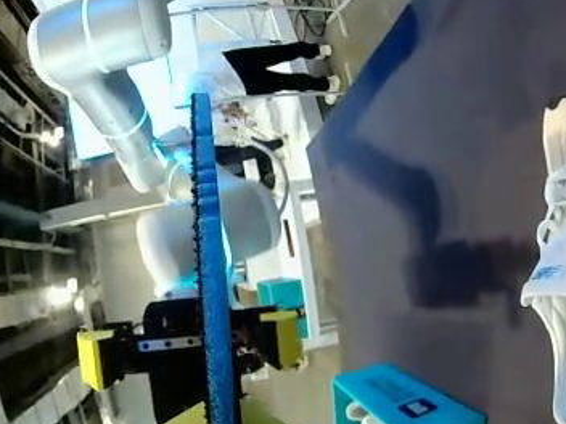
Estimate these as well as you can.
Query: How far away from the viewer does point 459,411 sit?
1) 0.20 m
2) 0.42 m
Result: 2
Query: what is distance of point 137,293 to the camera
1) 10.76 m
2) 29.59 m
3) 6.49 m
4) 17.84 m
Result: 3
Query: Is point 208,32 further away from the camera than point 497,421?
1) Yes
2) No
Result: 1
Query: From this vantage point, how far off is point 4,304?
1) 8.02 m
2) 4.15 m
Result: 2
